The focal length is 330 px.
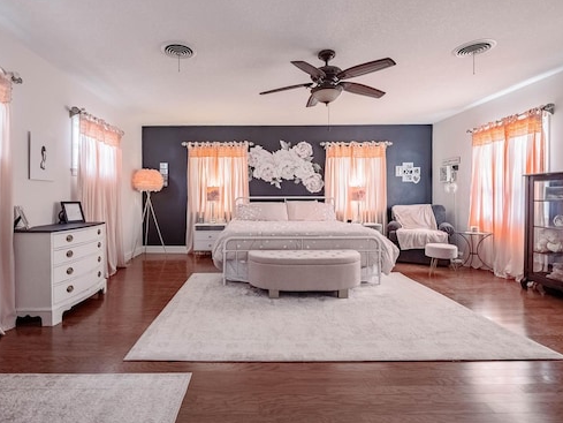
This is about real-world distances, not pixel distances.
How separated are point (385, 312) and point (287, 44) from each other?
2.62 metres

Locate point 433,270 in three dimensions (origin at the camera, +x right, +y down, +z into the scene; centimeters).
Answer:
(220, 86, 502)

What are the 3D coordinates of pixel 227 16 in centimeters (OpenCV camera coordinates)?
(-43, -151, 248)

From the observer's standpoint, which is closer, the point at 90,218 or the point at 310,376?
the point at 310,376

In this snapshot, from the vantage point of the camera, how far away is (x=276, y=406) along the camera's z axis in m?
1.72

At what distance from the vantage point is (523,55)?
138 inches

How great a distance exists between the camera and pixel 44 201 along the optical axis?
3.16 metres

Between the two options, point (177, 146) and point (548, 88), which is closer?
point (548, 88)

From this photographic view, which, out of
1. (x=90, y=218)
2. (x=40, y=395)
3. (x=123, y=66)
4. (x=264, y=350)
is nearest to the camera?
(x=40, y=395)

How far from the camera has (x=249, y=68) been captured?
3488mm

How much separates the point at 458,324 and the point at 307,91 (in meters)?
3.16

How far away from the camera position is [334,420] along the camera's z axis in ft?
5.35

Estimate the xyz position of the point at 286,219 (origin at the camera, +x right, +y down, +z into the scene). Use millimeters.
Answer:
(52, 133, 5510)

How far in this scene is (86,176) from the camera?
3.86m

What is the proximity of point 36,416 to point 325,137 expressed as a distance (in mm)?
5830

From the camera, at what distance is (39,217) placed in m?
3.09

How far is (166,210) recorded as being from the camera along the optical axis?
6.19m

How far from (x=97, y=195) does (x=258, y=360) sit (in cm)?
324

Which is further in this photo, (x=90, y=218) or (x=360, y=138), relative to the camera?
(x=360, y=138)

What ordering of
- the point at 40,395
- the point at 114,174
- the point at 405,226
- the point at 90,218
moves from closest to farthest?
1. the point at 40,395
2. the point at 90,218
3. the point at 114,174
4. the point at 405,226

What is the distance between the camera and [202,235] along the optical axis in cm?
583

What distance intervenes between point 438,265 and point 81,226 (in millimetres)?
5131

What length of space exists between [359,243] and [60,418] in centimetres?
330
